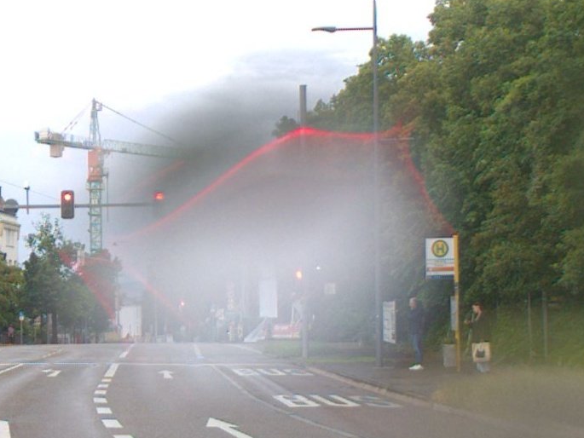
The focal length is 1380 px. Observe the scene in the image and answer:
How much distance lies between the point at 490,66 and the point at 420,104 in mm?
4573

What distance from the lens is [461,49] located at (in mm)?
45758

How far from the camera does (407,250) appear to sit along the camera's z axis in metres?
42.8

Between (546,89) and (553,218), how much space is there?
295 cm

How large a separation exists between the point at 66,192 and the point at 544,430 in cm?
3577

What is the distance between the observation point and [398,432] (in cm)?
1932

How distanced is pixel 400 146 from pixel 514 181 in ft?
45.2

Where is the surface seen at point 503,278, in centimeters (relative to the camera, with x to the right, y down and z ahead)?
(577, 158, 3908)

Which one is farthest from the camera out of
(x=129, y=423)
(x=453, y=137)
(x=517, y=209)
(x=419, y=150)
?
(x=419, y=150)

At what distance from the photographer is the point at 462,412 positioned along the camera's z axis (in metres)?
23.3

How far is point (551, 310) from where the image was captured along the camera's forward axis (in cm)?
3884

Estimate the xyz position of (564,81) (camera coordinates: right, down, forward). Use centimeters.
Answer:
(594, -285, 3179)

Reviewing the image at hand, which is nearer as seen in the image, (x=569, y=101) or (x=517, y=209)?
(x=569, y=101)

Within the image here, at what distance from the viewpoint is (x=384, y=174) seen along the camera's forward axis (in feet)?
163

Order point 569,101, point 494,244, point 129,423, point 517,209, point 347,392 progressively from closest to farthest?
1. point 129,423
2. point 347,392
3. point 569,101
4. point 517,209
5. point 494,244

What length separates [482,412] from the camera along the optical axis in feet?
73.2

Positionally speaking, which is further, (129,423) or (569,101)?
(569,101)

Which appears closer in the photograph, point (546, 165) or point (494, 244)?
point (546, 165)

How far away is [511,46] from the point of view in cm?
4172

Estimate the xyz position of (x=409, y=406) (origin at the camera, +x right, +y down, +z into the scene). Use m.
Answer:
(2.16, 3.32, 25.95)

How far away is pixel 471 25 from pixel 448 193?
6508mm

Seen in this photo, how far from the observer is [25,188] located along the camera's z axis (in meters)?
51.8

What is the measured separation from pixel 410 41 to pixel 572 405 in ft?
130
